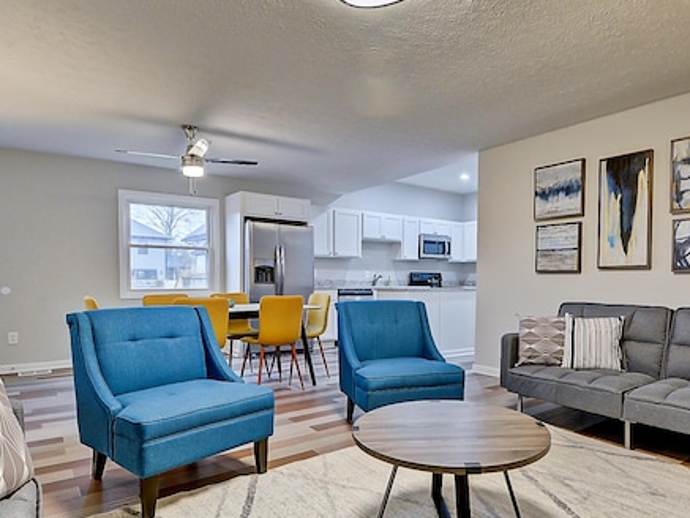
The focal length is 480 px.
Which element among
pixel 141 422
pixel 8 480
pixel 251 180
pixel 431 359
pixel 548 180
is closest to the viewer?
pixel 8 480

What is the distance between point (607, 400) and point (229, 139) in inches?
162

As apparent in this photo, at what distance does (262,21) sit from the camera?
273cm

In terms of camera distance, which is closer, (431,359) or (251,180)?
(431,359)

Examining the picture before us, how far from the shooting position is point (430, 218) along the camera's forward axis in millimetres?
8390

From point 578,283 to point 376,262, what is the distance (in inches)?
165

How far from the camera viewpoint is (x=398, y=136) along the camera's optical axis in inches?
186

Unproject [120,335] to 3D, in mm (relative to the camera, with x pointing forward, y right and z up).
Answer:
(2633, -1174, -411)

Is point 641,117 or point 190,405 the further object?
point 641,117

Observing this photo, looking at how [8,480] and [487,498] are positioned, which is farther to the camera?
[487,498]

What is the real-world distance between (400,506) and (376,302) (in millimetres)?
1797

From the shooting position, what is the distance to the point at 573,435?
3086 millimetres

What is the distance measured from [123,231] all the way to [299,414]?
369 centimetres

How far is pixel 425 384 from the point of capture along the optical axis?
3.17 metres

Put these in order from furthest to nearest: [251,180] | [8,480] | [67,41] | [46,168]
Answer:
[251,180] → [46,168] → [67,41] → [8,480]

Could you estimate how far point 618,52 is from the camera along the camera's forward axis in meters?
2.90

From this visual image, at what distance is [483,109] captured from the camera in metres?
3.92

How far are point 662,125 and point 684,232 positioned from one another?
0.87 m

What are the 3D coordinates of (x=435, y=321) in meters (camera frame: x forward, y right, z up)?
(6.55, 1.26, -0.87)

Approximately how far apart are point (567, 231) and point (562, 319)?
1068 millimetres

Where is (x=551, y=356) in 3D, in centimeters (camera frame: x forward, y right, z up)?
(346, 156, -73)

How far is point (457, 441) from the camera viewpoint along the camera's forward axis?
1.78m

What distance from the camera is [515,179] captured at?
4.80 metres
